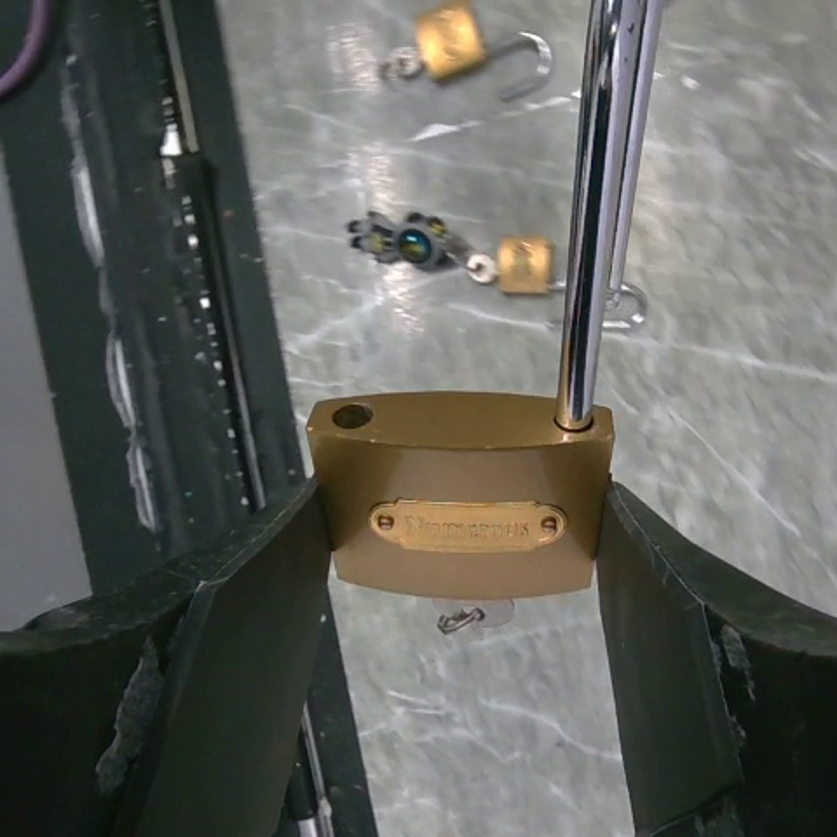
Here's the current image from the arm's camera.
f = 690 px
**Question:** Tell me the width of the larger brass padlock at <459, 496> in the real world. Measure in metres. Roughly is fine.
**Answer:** 0.05 metres

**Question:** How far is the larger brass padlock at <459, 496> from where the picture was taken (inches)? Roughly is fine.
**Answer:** 5 inches

